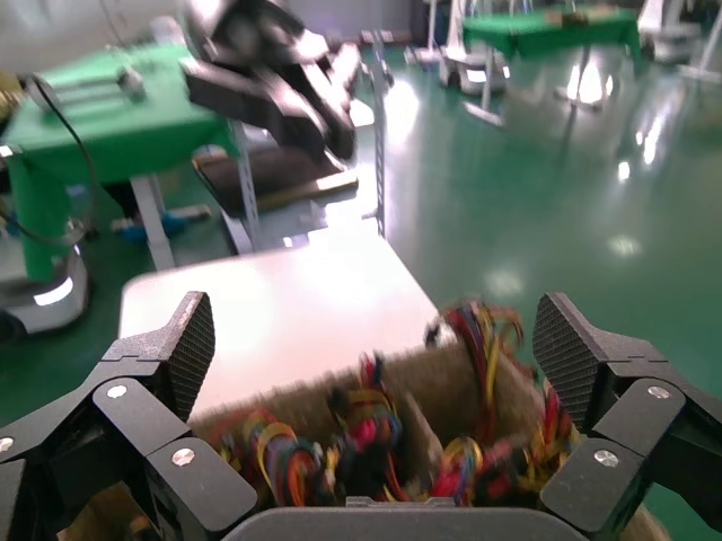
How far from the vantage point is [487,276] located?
212.1cm

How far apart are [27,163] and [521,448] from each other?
4.752 feet

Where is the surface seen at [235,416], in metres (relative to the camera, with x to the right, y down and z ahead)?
(-0.101, 0.117, 0.388)

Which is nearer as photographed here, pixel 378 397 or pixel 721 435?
pixel 721 435

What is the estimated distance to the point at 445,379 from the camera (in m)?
0.46

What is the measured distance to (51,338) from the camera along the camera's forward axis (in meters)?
1.96

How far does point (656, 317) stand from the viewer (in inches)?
74.36

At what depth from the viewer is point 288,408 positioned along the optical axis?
0.41m

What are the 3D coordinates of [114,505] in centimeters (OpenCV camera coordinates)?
(-20.4, 19.5, 39.3)

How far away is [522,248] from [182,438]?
2.34 metres

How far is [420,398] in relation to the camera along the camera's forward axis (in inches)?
17.86

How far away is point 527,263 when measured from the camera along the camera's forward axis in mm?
2200

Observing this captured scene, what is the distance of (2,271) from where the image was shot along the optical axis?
178.6 centimetres

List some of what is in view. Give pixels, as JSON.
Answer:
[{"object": "wires", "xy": [367, 435]}]

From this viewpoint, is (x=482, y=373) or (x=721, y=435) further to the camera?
(x=482, y=373)

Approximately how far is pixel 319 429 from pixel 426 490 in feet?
0.35

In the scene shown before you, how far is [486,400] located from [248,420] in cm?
21.5
